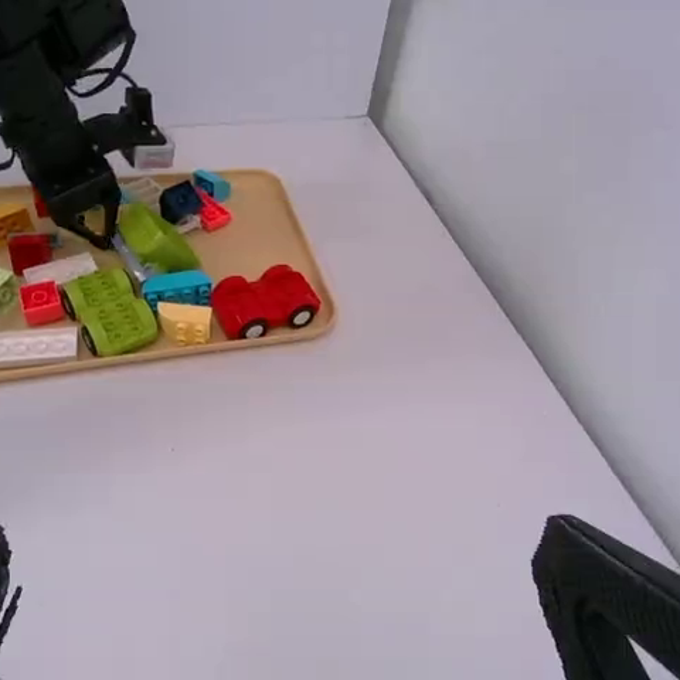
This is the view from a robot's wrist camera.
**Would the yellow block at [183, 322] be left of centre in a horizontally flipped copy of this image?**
no

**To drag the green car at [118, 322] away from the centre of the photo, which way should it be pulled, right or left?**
left

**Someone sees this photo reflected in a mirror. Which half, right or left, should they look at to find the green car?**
right

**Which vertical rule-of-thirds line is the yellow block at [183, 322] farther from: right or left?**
right

